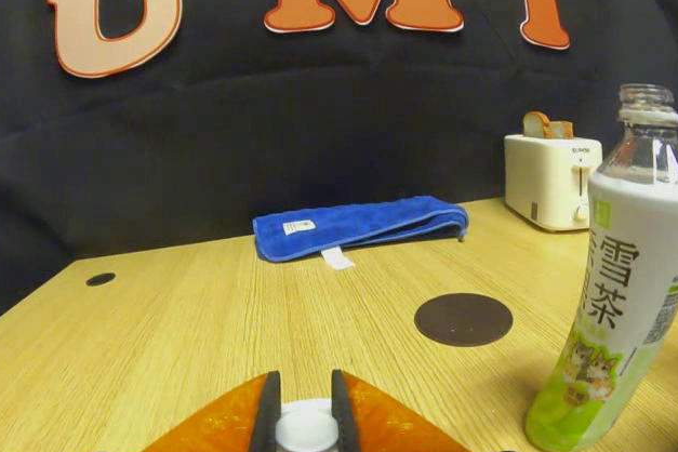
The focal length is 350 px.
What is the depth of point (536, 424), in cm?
13.4
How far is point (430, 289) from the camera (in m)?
0.366
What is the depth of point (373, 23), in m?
0.464
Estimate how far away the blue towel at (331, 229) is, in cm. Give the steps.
Real span: about 34.8 cm
Edge pixels: (256, 240), (466, 212)
Span in pixels = sqrt((466 - 256)^2 + (240 - 212)^2) = 212 px
Distance from the camera = focal length * real span / span in pixels = 350 * 34.8 / 212 = 57.5 cm
